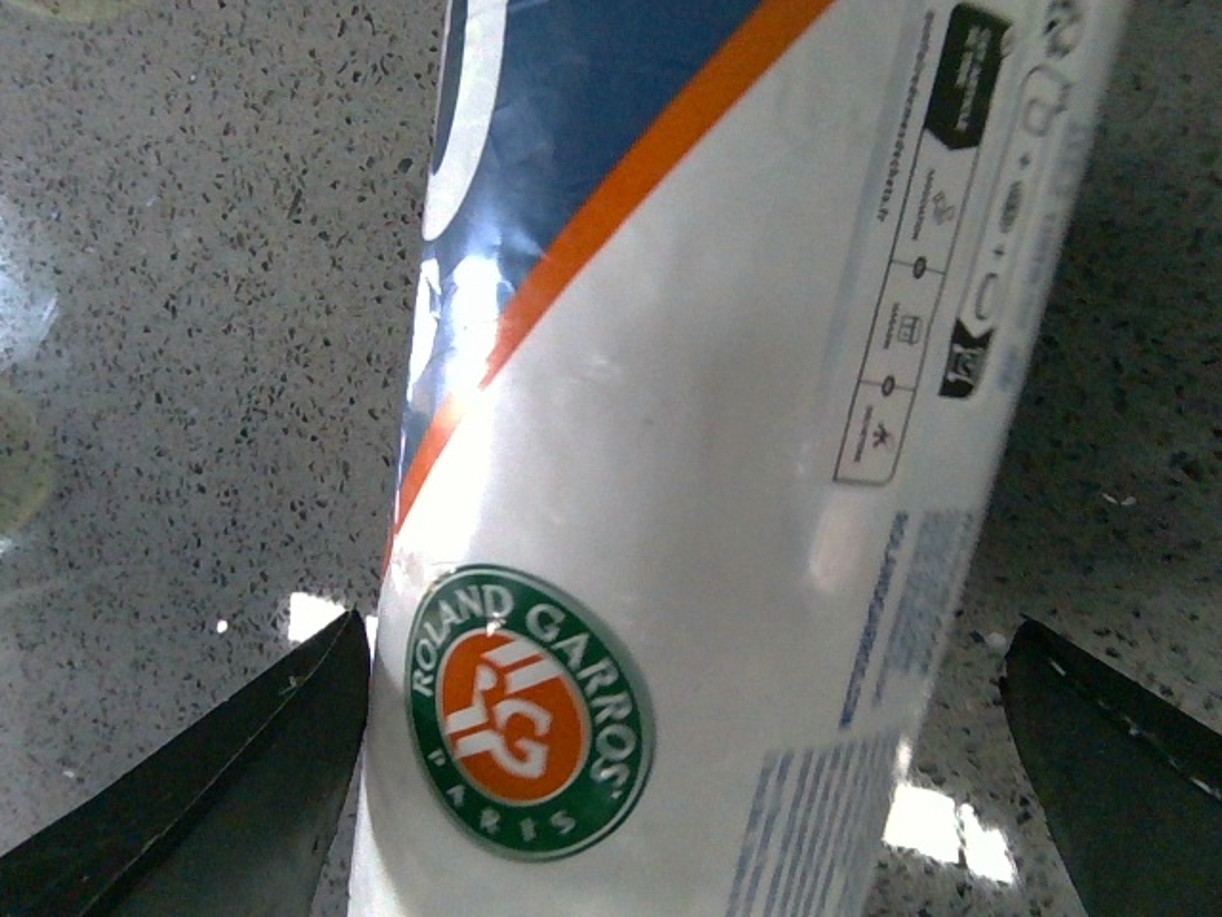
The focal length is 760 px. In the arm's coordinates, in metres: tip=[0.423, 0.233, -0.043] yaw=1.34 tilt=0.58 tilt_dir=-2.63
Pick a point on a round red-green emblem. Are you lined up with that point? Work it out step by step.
Round red-green emblem: at (526, 713)
Spot straight below the gripper: (671, 638)
Offset right in the picture ≈ -0.006 m
Offset up in the picture ≈ 0.000 m
Picture right, in the arm's axes = (cos(yaw), sin(yaw)) = (cos(1.34), sin(1.34)) = (0.229, 0.973)
Picture up, in the arm's axes = (-sin(yaw), cos(yaw)) = (-0.973, 0.229)
Move = offset right × picture right + offset up × picture up = -0.006 × (0.229, 0.973) + 0.000 × (-0.973, 0.229) = (-0.001, -0.006) m
Target = tip + move = (0.423, 0.233) + (-0.001, -0.006) = (0.422, 0.227) m
Distance to move = √((-0.001)² + (-0.006)²) = 0.006 m
Lined up (within 0.02 m)? 0.006 < 0.02, so yes
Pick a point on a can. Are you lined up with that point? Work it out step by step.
Can: at (745, 383)
Spot straight below the gripper: (671, 638)
Offset right in the picture ≈ 0.015 m
Offset up in the picture ≈ 0.034 m
Picture right, in the arm's axes = (cos(yaw), sin(yaw)) = (cos(1.34), sin(1.34)) = (0.229, 0.973)
Picture up, in the arm's axes = (-sin(yaw), cos(yaw)) = (-0.973, 0.229)
Move = offset right × picture right + offset up × picture up = 0.015 × (0.229, 0.973) + 0.034 × (-0.973, 0.229) = (-0.030, 0.022) m
Target = tip + move = (0.423, 0.233) + (-0.030, 0.022) = (0.393, 0.255) m
Distance to move = √((-0.030)² + 0.022²) = 0.037 m
Lined up (within 0.02 m)? 0.037 ≥ 0.02, so no
